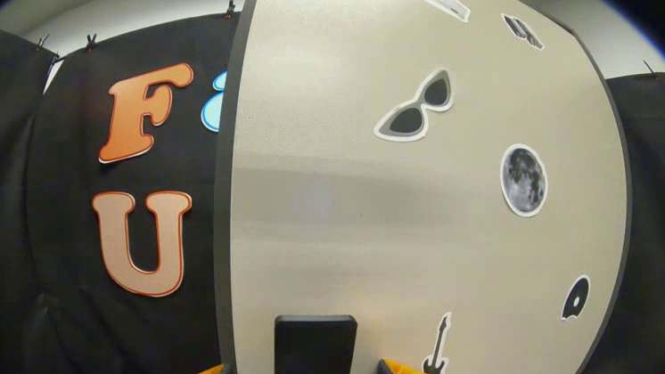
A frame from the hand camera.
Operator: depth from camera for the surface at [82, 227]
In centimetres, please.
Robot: 55.7 cm, roughly.
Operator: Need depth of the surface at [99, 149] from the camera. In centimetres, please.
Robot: 59.7 cm, roughly.
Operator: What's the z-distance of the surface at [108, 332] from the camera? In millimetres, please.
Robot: Close to 513 mm.
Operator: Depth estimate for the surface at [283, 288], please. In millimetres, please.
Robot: It's roughly 126 mm from the lens.
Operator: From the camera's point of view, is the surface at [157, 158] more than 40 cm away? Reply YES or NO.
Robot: YES
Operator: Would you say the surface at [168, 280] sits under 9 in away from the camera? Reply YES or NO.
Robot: NO
